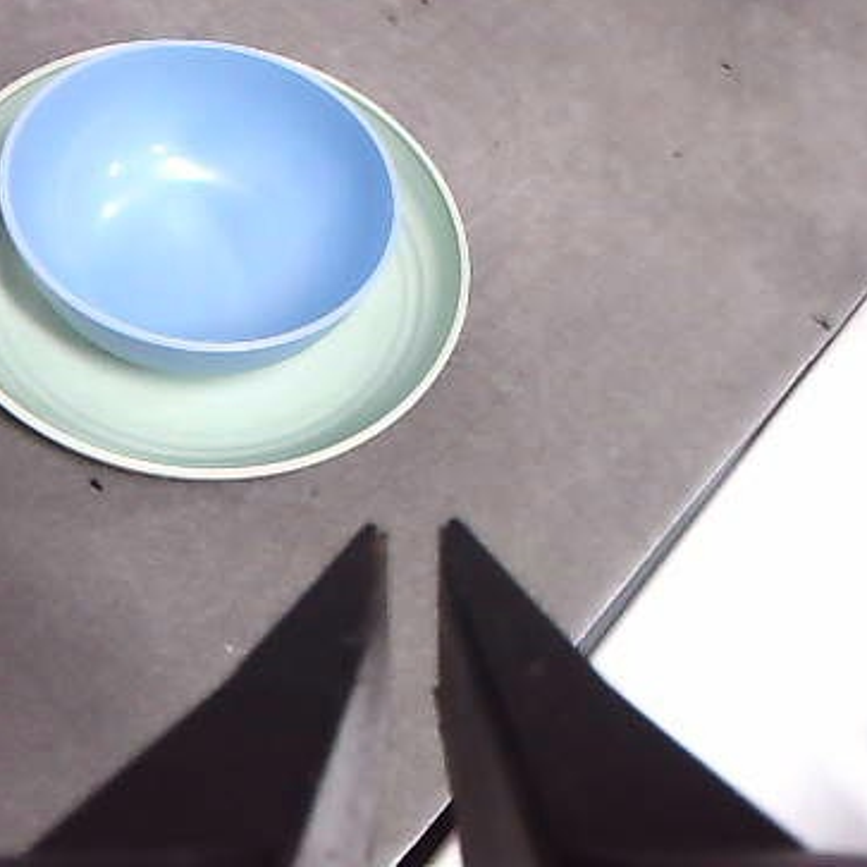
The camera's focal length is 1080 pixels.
Does the bowl measure less than 30 cm from side to side? yes
Give me the direct distance from the plate at pixel (397, 347) to the bowl at pixel (197, 199). (Unit: cm) Tell me briefly. About 10.4 cm.
